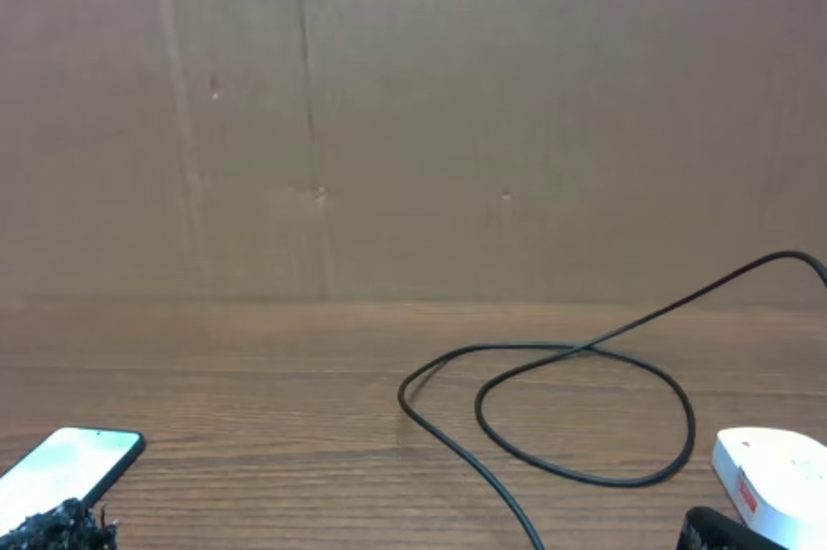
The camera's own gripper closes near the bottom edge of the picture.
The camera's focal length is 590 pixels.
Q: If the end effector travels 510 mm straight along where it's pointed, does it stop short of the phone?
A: No
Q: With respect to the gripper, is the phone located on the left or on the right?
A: Left
